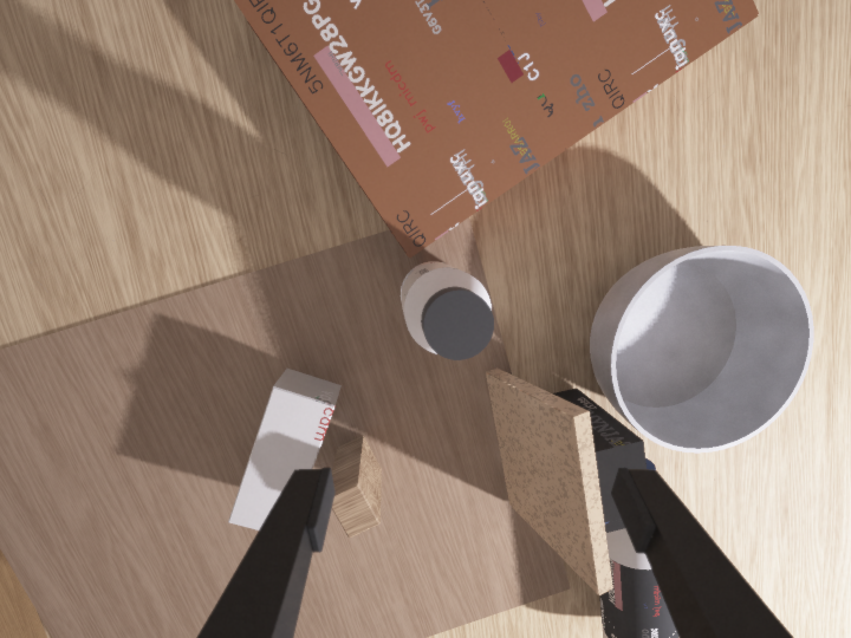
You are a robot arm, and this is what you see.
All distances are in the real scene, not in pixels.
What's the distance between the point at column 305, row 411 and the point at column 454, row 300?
~12.4 centimetres
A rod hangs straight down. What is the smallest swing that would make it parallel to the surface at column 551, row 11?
~90 deg
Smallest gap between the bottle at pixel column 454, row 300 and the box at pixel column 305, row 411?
~6.4 centimetres
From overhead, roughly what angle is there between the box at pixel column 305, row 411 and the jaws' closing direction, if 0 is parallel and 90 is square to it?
~69 deg
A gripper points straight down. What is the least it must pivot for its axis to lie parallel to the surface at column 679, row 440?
~2 deg
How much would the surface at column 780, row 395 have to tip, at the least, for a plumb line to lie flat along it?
~1 deg
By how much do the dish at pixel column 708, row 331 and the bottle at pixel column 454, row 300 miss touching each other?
~8.0 centimetres
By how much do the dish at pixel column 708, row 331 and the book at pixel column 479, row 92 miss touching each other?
~8.4 centimetres
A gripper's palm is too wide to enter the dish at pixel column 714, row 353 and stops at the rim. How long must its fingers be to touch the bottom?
~4.5 centimetres
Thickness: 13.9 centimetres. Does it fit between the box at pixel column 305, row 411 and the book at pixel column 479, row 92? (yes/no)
No
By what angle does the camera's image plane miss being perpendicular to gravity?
~12 deg
